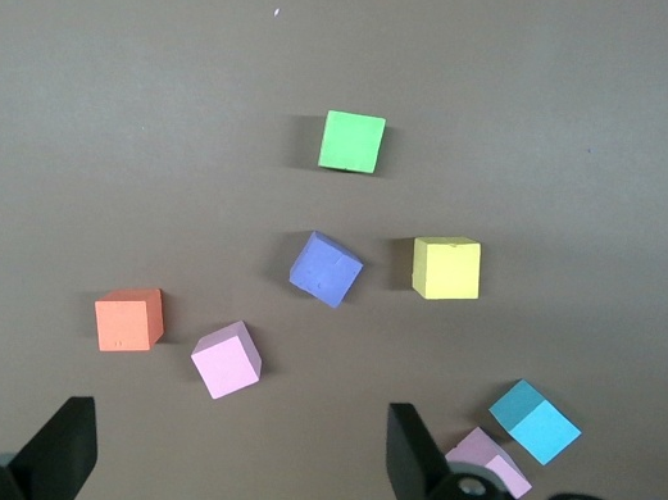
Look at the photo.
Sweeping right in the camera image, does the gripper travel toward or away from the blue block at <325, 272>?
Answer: toward
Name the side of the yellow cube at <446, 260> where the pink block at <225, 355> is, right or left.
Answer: left
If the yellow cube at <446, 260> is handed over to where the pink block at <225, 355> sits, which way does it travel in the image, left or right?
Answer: left
